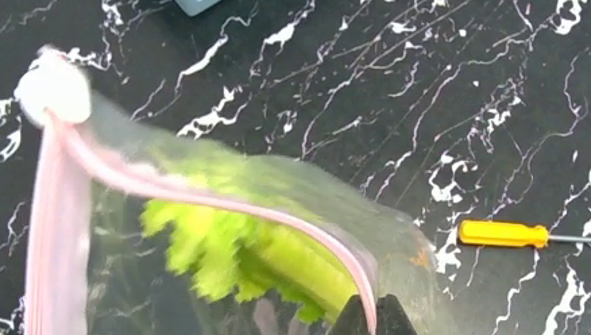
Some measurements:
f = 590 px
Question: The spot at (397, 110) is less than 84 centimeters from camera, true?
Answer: yes

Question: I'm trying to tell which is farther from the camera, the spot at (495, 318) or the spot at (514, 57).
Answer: the spot at (514, 57)

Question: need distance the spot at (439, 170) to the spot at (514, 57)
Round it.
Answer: ~13 centimeters

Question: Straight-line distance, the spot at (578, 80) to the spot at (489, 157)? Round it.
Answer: ~11 centimeters

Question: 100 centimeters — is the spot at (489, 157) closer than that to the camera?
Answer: yes

